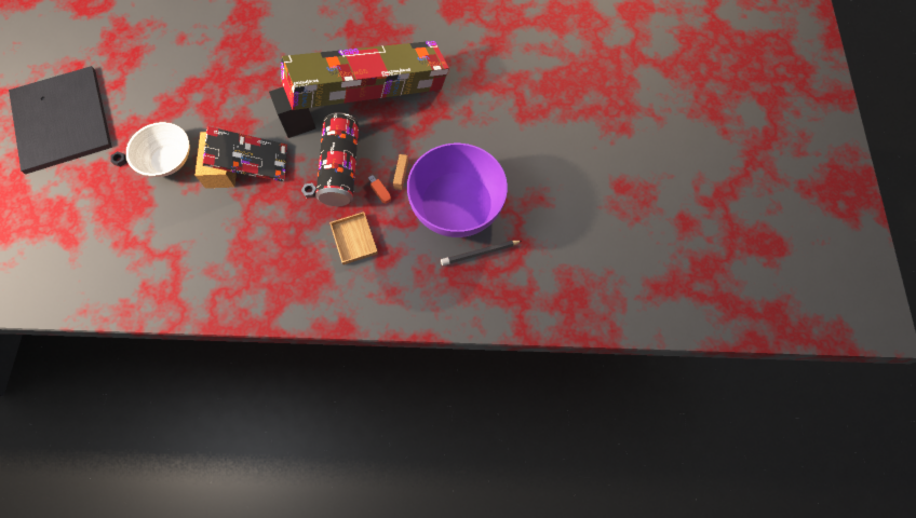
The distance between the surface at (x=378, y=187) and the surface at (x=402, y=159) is 5.7 centimetres.
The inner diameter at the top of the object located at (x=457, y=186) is 13.6 centimetres.
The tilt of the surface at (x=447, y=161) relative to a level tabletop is 67°.
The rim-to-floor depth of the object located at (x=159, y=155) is 3.2 centimetres.
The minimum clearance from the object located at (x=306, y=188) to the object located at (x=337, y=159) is 0.9 centimetres.
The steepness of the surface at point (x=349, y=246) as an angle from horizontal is 0°.
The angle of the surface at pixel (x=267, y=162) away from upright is 61°.
